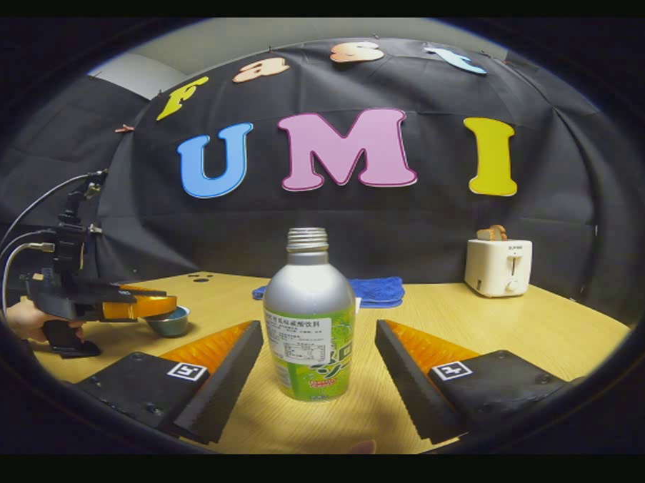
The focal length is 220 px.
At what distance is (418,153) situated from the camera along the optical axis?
47.0 cm

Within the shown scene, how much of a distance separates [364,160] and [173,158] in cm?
68.2

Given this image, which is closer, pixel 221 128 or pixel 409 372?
pixel 409 372

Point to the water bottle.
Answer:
[308,314]

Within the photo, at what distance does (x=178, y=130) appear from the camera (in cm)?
56.3

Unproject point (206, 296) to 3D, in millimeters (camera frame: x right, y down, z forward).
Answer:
(-291, 152, 465)

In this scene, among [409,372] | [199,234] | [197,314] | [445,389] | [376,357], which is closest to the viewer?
[445,389]

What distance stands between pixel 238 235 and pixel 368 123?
526mm

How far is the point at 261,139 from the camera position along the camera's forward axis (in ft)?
1.768

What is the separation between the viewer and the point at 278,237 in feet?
1.970

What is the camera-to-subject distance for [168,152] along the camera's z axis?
0.574 meters

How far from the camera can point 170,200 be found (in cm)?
63.2

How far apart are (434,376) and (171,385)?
4.24 inches

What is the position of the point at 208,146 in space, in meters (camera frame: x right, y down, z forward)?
(-0.379, -0.372, 0.580)

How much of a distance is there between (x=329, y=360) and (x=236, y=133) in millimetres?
693

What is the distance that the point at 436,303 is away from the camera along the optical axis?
401mm

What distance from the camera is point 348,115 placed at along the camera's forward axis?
48.4 centimetres

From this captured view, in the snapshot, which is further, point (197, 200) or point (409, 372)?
point (197, 200)
